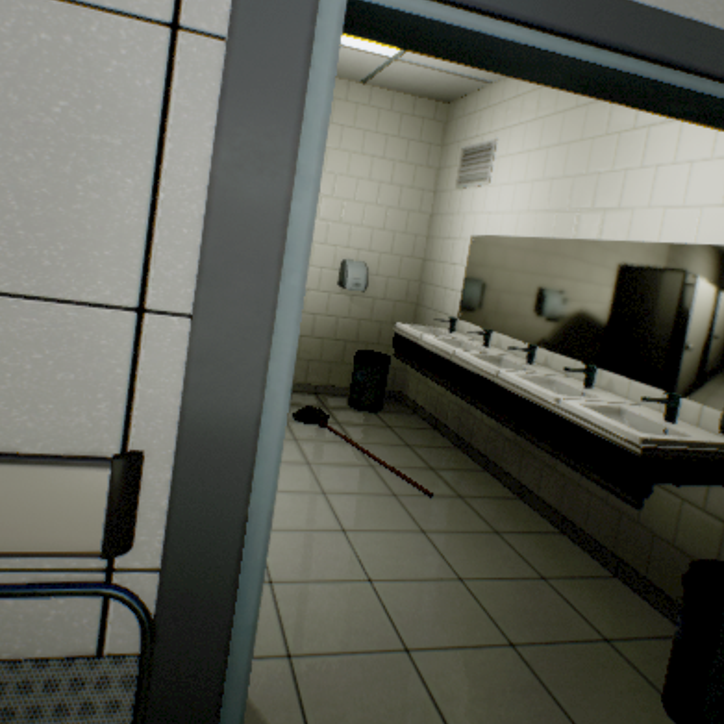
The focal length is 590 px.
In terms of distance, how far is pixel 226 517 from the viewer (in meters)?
1.15

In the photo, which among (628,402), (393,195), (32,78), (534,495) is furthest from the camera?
(393,195)

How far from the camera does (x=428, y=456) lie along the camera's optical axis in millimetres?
5058

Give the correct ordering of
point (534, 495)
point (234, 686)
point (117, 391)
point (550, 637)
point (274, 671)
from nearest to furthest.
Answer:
point (117, 391) < point (234, 686) < point (274, 671) < point (550, 637) < point (534, 495)

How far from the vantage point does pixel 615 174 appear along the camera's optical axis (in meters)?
3.72

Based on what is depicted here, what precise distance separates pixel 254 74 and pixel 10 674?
1.11 metres

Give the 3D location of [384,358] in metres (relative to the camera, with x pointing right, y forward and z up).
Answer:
(0.22, 6.02, 0.07)

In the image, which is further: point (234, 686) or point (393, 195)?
point (393, 195)

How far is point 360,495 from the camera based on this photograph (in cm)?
406

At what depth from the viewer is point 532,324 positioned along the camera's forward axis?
448 cm

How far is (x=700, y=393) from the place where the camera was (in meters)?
3.08

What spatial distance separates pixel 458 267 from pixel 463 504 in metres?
2.42

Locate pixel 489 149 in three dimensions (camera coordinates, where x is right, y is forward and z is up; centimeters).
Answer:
(115, 524, 195)

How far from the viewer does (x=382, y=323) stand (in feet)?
21.4

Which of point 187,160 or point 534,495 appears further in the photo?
point 534,495

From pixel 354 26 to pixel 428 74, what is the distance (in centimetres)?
458

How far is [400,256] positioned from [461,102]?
5.58ft

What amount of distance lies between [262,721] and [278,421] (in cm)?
146

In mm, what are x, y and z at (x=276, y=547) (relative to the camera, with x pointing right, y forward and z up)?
(-456, 3234, -958)

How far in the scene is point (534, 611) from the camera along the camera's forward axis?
3.05 metres

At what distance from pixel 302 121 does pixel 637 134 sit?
3254mm

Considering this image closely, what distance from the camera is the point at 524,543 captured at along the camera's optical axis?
3.77m

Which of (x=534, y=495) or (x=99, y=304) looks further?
(x=534, y=495)
